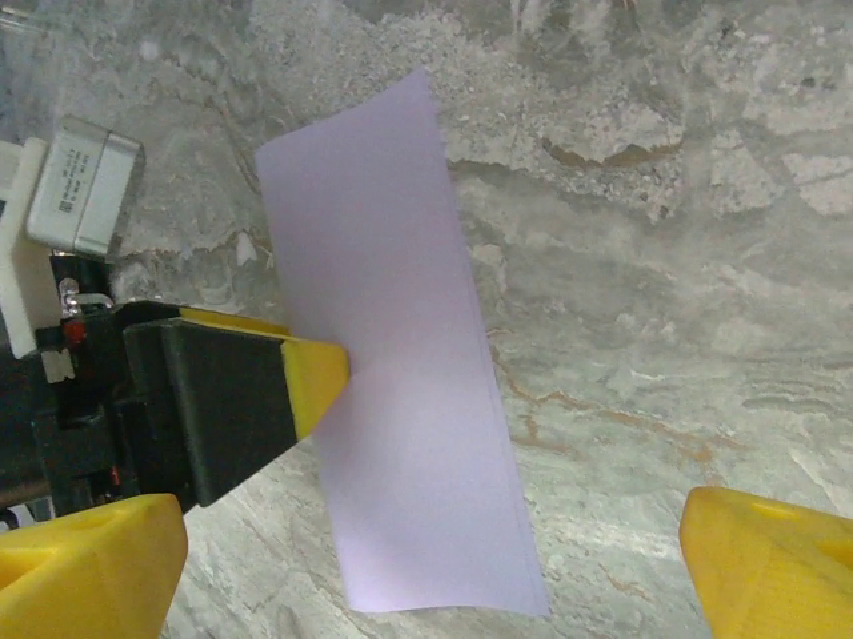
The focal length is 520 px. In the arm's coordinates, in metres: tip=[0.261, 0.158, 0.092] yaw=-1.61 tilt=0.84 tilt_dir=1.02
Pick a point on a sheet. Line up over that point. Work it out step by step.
Sheet: at (400, 400)
Going straight down, the gripper lands at: (623, 426)
Gap right in the picture ≈ -0.091 m
Gap up in the picture ≈ -0.005 m (as if seen from straight overhead; perspective puts the point's pixel above the landing spot)
Picture right, in the arm's axes = (cos(yaw), sin(yaw)) = (cos(-1.61), sin(-1.61)) = (-0.039, -0.999)
Picture up, in the arm's axes = (-sin(yaw), cos(yaw)) = (0.999, -0.039)
Move = gap right × picture right + gap up × picture up = -0.091 × (-0.039, -0.999) + (-0.005) × (0.999, -0.039) = (-0.001, 0.091) m
Target = tip + move = (0.261, 0.158) + (-0.001, 0.091) = (0.260, 0.249) m
Length of the move = √((-0.001)² + 0.091²) = 0.091 m
Lined up before moving (within 0.02 m)? 0.091 ≥ 0.02, so no
